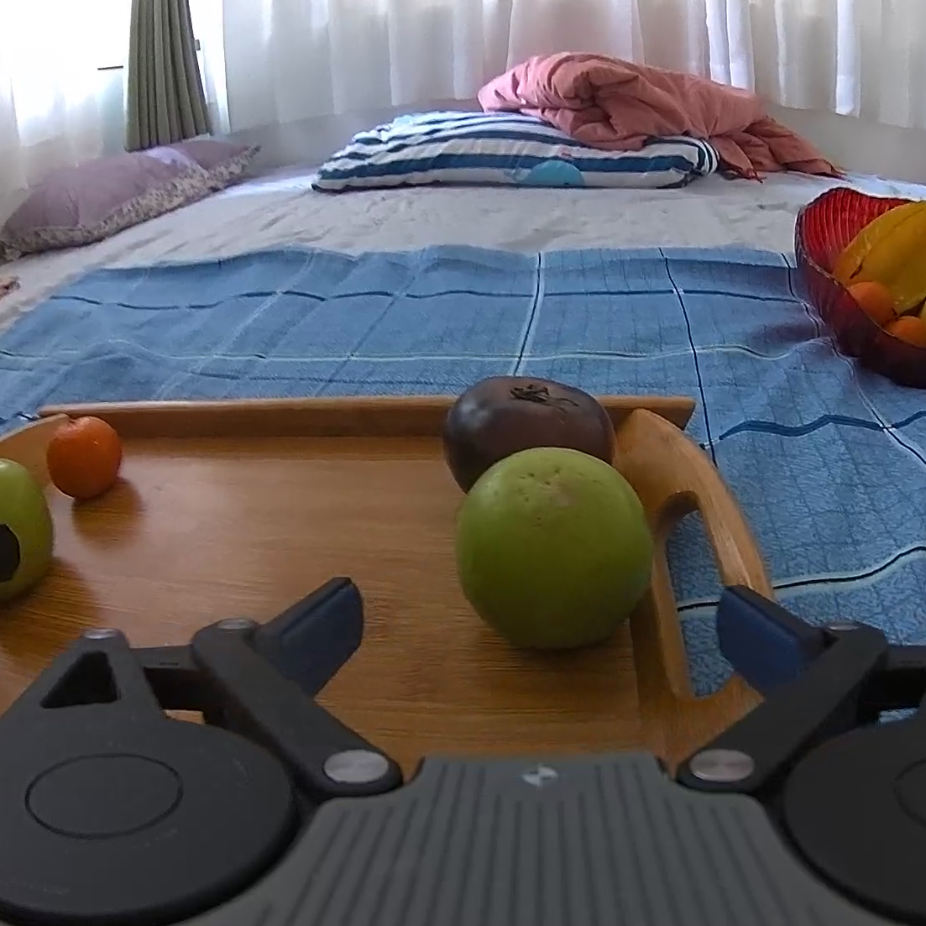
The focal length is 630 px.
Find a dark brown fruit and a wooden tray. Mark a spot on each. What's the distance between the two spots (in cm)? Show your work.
Dark brown fruit: at (528, 425), depth ≈ 22.5 cm
Wooden tray: at (254, 540), depth ≈ 23.1 cm
Gap across the image ≈ 11.9 cm
Depth gap = 23.1 - 22.5 = 0.6 cm
Distance = sqrt(gap across the image^2 + depth gap^2) = sqrt(11.9^2 + 0.6^2) = 11.9 cm
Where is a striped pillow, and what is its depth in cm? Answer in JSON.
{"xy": [515, 154], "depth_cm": 97.3}
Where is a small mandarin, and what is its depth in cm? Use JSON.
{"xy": [83, 456], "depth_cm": 23.9}
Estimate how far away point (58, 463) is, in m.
0.234
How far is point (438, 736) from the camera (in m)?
0.162
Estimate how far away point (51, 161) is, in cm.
102.2
